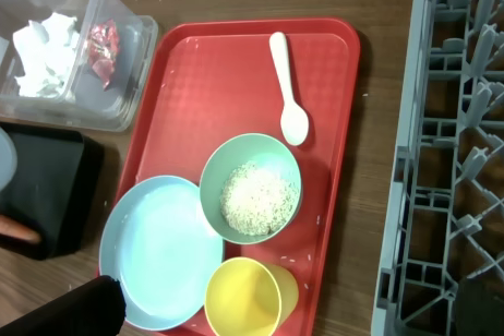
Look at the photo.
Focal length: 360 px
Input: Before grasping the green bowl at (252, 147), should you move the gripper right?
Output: No.
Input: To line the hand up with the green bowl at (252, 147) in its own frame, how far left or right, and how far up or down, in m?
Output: Left: 0.041 metres / down: 0.078 metres.
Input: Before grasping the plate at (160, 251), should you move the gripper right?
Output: No.
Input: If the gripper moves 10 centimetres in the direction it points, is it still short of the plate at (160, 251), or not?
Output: Yes.
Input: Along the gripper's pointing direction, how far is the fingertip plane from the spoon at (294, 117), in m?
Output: ~0.331 metres.
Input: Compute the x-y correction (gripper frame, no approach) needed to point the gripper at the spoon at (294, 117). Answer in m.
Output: Right: 0.006 metres / down: 0.051 metres.
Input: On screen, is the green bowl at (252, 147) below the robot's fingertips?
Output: No.
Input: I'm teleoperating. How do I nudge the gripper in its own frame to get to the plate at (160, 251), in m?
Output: Left: 0.161 metres / down: 0.214 metres / forward: 0.288 metres.
